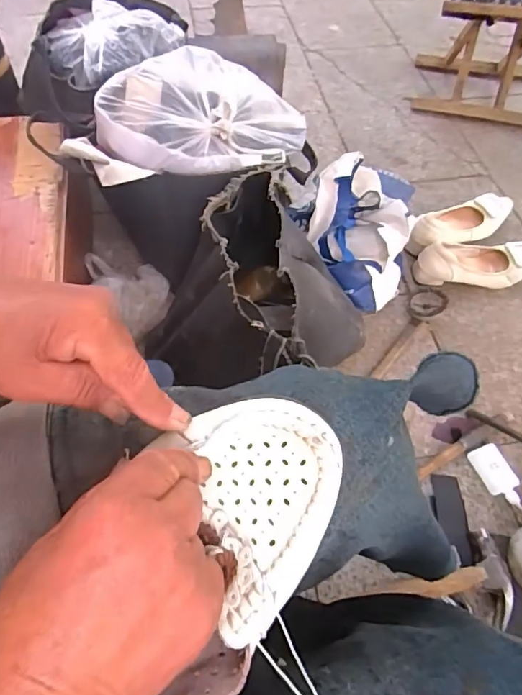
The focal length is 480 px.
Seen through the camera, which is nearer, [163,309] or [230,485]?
[230,485]

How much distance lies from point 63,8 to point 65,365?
780mm

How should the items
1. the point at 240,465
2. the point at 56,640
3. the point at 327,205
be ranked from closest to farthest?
1. the point at 56,640
2. the point at 240,465
3. the point at 327,205

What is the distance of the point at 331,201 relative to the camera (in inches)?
28.72

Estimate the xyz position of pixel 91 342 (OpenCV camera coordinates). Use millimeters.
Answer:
(-82, -3, 230)

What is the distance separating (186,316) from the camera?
24.97 inches

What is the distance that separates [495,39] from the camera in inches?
42.65

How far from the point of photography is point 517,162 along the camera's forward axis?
1.001 meters

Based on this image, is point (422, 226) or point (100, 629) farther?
point (422, 226)

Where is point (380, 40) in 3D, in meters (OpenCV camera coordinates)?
(0.316, -0.816, 1.224)

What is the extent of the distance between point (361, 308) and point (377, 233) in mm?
134

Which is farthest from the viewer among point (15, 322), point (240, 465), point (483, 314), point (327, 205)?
point (483, 314)

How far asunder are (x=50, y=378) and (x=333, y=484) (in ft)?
0.481

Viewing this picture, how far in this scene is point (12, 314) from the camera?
0.740 feet

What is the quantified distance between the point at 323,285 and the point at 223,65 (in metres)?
0.351

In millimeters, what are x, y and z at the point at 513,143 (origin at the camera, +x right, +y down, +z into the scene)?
(548, -447, 1028)

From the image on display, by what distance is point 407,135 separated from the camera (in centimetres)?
103.2

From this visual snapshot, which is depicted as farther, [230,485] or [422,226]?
[422,226]

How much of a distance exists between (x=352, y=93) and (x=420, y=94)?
0.519 ft

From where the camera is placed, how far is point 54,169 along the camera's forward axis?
69.3cm

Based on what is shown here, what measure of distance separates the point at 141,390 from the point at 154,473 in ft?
0.153

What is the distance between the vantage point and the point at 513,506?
26.50 inches

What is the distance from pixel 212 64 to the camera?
65.8 centimetres
